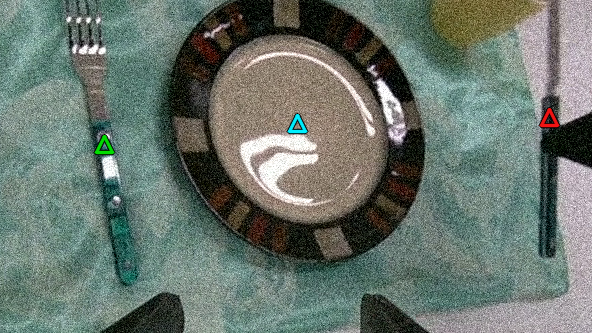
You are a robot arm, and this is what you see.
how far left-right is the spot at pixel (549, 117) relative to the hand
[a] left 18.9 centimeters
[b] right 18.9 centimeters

b

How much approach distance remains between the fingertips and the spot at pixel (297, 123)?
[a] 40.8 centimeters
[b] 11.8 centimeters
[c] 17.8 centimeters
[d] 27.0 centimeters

d

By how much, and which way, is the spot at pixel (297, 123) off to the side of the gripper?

Right 1.3 centimeters.

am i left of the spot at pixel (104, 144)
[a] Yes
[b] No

b

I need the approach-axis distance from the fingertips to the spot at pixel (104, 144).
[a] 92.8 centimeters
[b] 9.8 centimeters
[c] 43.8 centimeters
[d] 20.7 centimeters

d

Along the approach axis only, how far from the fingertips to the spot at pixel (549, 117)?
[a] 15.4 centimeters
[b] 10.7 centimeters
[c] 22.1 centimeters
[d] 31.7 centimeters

c

